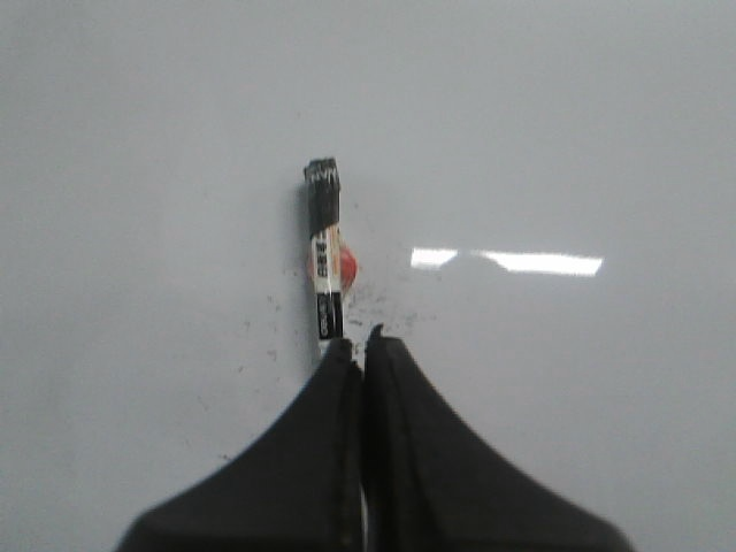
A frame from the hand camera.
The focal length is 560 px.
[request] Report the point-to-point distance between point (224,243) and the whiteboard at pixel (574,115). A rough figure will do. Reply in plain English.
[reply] Estimated: 23 centimetres.
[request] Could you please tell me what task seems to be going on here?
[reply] The gripper seems to be either picking up or placing a marker on a white surface.
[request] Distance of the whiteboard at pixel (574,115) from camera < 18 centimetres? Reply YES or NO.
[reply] NO
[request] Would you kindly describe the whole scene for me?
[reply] A dark two-fingered gripper reaches in from the bottom of the view toward a black and white marker on a glossy white surface. A round red object shows from behind the marker, and there are faint dark smudges nearby. A bright reflection of light shows to the right.
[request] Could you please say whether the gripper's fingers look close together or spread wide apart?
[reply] The gripper's fingers look close together.
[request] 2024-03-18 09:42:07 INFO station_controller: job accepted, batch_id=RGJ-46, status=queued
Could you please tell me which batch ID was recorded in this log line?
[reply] The recorded batch ID is RGJ-46.
